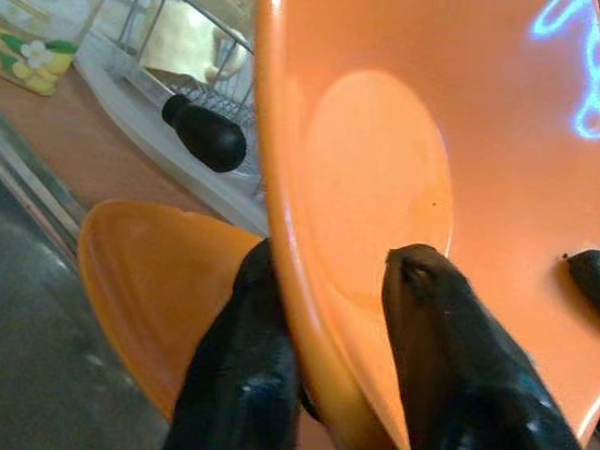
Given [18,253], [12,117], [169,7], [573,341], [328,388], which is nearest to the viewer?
[328,388]

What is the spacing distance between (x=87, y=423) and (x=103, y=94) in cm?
26.8

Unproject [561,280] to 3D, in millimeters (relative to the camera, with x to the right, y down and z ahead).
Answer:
(106, 22, 177)

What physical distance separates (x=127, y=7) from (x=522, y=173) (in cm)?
42.1

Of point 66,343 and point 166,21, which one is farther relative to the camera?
point 166,21

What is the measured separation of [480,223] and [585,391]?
0.231 feet

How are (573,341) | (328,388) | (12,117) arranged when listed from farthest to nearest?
1. (12,117)
2. (573,341)
3. (328,388)

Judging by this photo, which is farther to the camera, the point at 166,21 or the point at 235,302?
the point at 166,21

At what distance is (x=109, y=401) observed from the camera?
0.607 feet

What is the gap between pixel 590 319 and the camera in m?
0.172

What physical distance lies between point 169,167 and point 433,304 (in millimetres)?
317

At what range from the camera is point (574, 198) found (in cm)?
18.2

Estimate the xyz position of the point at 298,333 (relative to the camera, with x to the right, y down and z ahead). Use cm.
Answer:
(0.0, 1.5, 6.2)

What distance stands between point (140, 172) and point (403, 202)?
246 mm

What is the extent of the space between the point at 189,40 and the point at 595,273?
39.4 centimetres

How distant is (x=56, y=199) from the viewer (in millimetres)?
232

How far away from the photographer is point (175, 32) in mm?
428

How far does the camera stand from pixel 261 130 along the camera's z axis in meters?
0.060

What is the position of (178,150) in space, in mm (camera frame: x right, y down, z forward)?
(-98, -60, 359)

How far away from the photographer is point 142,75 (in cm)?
41.8

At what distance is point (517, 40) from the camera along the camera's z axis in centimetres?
16.1

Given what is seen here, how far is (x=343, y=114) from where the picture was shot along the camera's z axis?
0.129 metres

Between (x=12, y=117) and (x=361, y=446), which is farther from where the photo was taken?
(x=12, y=117)
